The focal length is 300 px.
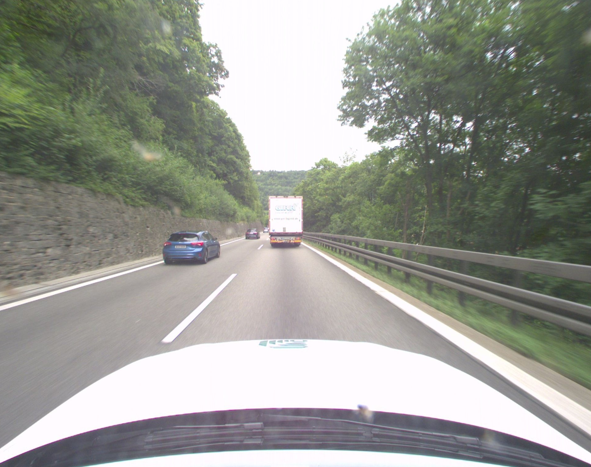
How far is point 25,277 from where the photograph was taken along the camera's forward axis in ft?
24.2

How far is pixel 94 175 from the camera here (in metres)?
11.4

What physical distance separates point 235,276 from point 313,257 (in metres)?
7.04

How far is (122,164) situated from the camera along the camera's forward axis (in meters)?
13.9

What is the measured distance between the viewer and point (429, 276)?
6.75 metres

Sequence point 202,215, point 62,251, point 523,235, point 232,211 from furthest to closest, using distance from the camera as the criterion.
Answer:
point 232,211, point 202,215, point 523,235, point 62,251

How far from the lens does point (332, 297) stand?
6521 mm

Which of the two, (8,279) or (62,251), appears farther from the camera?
(62,251)

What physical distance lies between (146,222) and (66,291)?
868 cm

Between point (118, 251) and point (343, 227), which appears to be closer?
point (118, 251)

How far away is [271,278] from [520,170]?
32.9ft

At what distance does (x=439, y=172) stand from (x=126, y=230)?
52.9 feet

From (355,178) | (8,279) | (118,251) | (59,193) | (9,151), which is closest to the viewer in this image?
(8,279)

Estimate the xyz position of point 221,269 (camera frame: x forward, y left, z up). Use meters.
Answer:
(11.23, 2.82, -1.34)

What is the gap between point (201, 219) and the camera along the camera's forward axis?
27.0m

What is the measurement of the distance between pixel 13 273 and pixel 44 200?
262 cm

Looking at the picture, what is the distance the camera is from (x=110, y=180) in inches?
499

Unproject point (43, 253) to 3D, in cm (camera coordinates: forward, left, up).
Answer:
(812, 720, -55)

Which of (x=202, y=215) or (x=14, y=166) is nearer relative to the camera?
(x=14, y=166)

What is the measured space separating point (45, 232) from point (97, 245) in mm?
2229

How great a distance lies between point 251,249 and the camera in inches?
853

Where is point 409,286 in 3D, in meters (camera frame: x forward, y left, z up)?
(7.77, -2.88, -1.31)

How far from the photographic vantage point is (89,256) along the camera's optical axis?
10057 mm
